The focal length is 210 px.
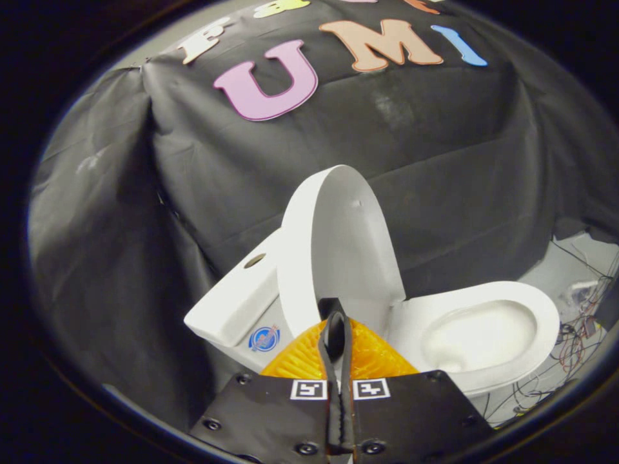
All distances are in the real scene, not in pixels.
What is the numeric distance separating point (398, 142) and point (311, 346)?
2.043ft

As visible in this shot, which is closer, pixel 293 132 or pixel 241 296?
pixel 241 296

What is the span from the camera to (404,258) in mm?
650

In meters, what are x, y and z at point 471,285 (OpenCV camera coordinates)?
(0.657, 0.254, 0.658)

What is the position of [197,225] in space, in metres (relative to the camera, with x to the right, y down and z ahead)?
(-0.396, -0.031, 0.671)

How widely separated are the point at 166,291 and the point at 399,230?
71.9 centimetres

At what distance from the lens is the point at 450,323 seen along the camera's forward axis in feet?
1.211

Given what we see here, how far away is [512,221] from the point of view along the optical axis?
21.10 inches

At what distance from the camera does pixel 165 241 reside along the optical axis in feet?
1.779

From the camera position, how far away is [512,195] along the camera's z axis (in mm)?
508

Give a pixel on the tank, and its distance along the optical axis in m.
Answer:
[235,303], 0.238 m

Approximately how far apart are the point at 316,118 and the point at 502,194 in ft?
2.346

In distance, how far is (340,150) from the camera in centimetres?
56.0

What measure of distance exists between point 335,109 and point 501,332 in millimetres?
801

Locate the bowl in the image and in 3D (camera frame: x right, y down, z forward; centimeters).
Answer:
(480, 335), at (38.8, 28.0, 31.4)

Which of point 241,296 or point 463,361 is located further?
point 463,361

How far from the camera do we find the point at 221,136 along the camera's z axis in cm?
57.9

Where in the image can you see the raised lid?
[338, 245]

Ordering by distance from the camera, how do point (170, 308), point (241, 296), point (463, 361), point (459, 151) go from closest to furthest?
point (241, 296) < point (463, 361) < point (170, 308) < point (459, 151)

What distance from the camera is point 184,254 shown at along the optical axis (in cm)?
59.8
